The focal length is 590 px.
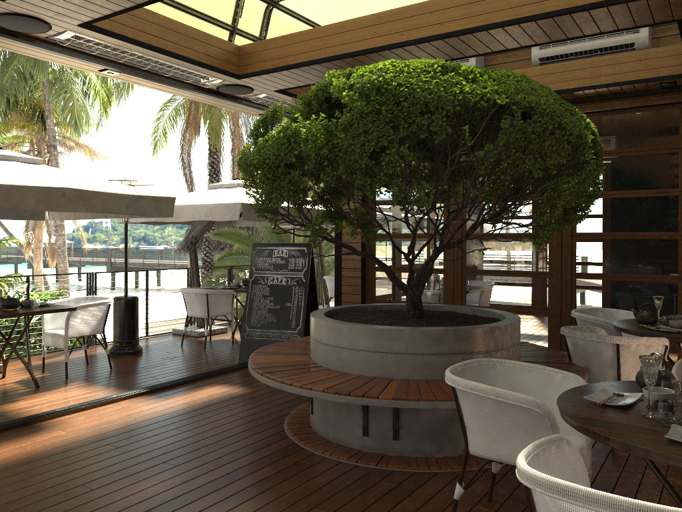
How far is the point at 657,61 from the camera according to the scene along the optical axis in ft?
18.6

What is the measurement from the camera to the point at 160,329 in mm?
22868

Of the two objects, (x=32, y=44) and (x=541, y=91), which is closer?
(x=541, y=91)

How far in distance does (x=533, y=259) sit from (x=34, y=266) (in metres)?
25.9

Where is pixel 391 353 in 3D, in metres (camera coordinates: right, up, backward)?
(0.33, -0.71, -3.88)

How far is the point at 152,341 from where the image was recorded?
27.4ft

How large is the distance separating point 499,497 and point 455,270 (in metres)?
4.32

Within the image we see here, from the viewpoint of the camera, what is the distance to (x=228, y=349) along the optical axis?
25.4 ft

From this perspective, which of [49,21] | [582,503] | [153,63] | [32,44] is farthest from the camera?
[153,63]

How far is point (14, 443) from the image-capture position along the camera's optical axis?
412 cm

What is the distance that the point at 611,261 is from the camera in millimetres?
6459

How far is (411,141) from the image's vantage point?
328 centimetres

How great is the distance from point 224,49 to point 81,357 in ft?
13.6

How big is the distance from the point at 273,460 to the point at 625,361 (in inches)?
97.1

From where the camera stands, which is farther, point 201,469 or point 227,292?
point 227,292

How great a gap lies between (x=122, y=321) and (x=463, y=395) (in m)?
5.51

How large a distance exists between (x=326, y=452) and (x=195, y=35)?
3657 millimetres

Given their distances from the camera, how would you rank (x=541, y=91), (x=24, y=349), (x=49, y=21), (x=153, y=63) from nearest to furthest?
(x=541, y=91) < (x=49, y=21) < (x=153, y=63) < (x=24, y=349)

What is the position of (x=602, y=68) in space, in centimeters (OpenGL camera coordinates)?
(263, 177, -594)

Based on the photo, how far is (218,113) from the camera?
43.0ft

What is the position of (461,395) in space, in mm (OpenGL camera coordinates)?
(572, -714, -2795)

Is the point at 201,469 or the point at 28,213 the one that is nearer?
the point at 201,469

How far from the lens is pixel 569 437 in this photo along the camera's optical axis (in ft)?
9.60
